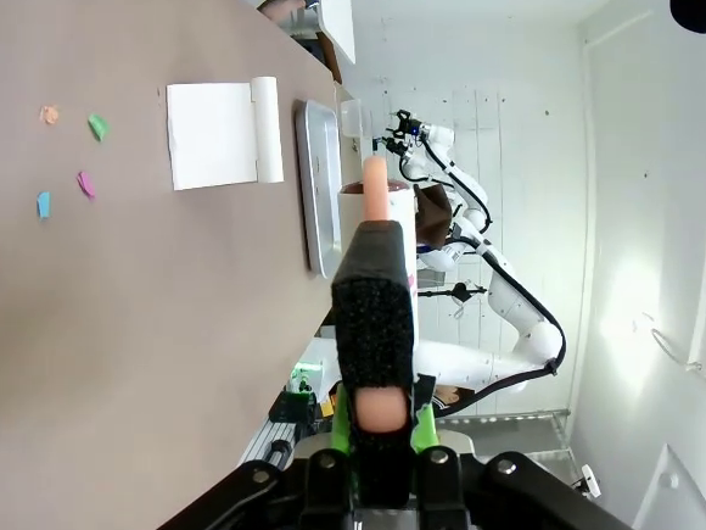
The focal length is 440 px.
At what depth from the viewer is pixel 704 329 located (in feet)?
6.492

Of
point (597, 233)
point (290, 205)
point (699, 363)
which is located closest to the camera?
point (290, 205)

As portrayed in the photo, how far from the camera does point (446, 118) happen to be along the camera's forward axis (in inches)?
145.82

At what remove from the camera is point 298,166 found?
81.1 centimetres

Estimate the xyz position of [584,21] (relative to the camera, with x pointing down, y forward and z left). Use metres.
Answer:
(-2.074, 3.007, -1.985)

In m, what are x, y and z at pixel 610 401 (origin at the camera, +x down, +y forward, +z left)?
(1.145, 3.165, -2.169)

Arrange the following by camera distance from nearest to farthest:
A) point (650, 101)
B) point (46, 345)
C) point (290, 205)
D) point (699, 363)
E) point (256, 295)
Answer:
point (46, 345) < point (256, 295) < point (290, 205) < point (699, 363) < point (650, 101)

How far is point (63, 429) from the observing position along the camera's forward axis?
0.236 m

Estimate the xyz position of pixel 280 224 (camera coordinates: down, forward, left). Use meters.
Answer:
(-0.065, 0.702, 0.116)

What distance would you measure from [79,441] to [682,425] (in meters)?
3.049

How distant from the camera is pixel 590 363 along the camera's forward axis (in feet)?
12.006

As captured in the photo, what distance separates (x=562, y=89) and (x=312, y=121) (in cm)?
341.2

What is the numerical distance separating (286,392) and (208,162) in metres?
0.743

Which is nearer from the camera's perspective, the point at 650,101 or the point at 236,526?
the point at 236,526

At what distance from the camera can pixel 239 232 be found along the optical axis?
0.548 metres

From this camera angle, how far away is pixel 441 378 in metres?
1.051

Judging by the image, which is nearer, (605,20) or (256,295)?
(256,295)

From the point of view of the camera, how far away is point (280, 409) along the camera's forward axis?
0.985 metres

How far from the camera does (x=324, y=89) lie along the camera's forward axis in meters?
1.027

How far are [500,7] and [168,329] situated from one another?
3751 mm

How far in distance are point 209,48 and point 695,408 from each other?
2917 mm

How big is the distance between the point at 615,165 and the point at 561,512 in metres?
3.713

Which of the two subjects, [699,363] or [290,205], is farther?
[699,363]
